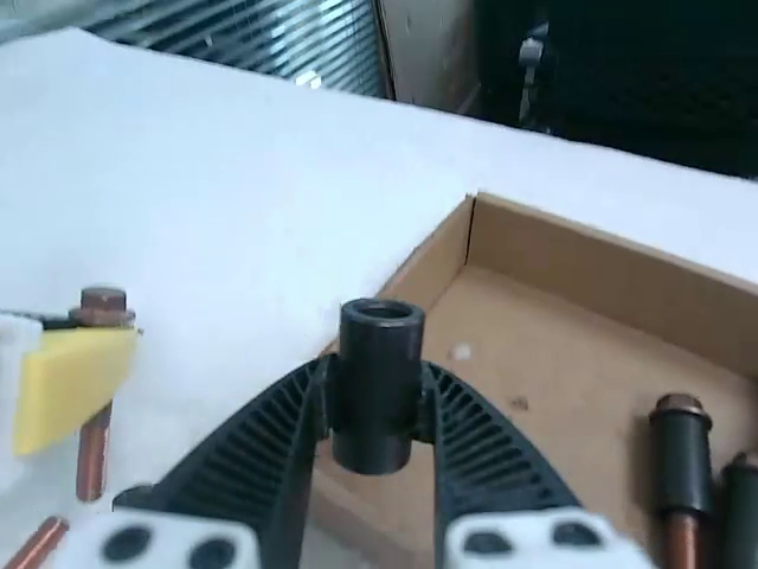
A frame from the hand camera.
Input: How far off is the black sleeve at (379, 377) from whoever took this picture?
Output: Approximately 11.7 cm.
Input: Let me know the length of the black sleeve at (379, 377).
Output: Approximately 4.0 cm.
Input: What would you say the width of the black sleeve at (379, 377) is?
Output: Approximately 1.9 cm.
